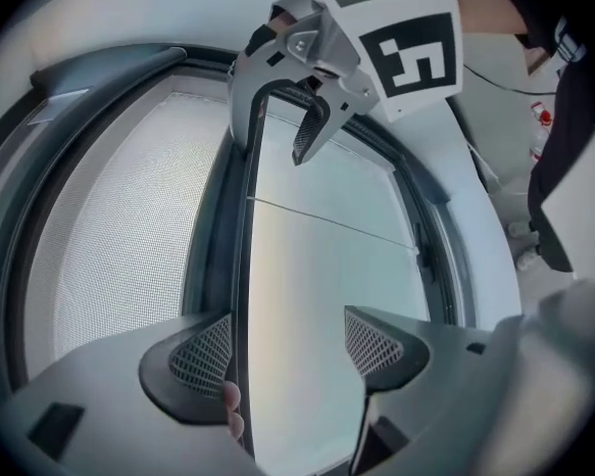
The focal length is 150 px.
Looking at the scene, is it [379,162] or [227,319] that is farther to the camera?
[379,162]

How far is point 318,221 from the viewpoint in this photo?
27.6cm

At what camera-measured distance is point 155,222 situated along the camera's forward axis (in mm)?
148

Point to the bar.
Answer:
(245, 286)

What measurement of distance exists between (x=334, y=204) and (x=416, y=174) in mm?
675

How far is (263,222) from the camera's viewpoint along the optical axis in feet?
0.730

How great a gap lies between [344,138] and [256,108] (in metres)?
0.422

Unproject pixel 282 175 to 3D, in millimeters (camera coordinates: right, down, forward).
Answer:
(-28, -119, 278)

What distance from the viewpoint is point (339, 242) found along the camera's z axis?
11.05 inches

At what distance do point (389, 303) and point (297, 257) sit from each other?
0.233 meters

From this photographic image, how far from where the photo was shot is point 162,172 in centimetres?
17.1

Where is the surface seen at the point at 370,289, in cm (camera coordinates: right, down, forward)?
(14.3, 9.9, 27.7)

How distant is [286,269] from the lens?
0.695 feet

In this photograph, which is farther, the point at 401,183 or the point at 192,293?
the point at 401,183

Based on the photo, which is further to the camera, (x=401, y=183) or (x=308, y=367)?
(x=401, y=183)

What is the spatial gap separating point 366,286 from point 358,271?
0.034 m

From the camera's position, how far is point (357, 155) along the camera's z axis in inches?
19.04

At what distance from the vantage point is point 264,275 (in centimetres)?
19.4
